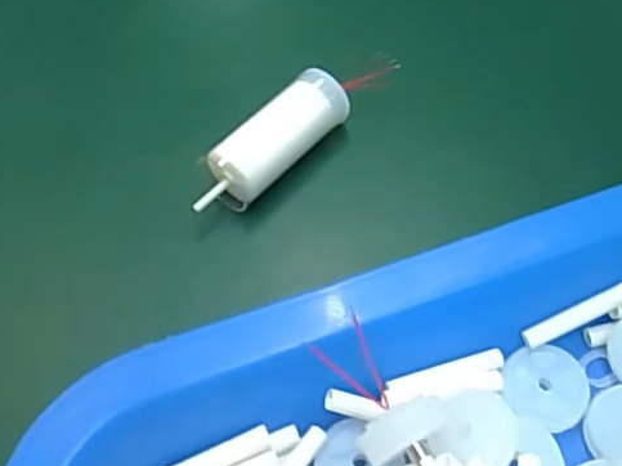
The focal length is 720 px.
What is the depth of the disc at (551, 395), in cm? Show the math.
Edge pixels: (552, 345), (552, 433)
Actual size: about 2.2 cm
Size in the image = 433 - 345 = 88 px
Distance from the camera = focal length * actual size / size in the image = 720 * 2.2 / 88 = 18.0 cm
